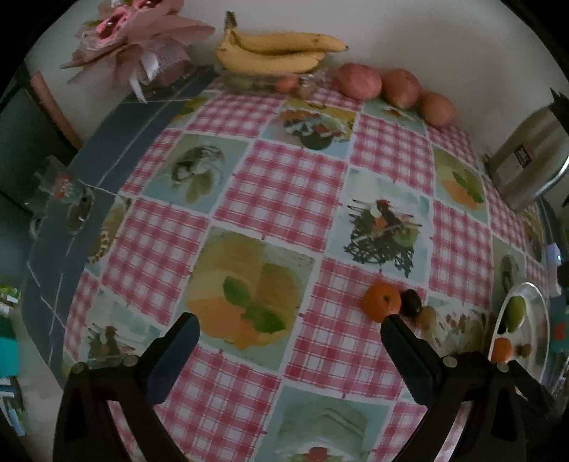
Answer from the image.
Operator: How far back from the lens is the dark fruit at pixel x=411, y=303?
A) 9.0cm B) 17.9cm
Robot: B) 17.9cm
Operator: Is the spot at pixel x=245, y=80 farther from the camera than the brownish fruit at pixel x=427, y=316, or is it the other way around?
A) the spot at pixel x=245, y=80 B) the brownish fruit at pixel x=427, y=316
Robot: A) the spot at pixel x=245, y=80
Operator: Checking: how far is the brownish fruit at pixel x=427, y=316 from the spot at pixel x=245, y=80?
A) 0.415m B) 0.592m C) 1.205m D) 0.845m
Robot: A) 0.415m
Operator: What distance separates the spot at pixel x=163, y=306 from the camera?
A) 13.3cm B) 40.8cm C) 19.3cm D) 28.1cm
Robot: C) 19.3cm
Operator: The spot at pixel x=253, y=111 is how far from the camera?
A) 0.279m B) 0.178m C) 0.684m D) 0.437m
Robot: A) 0.279m
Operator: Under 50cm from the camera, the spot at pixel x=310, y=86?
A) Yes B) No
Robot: A) Yes
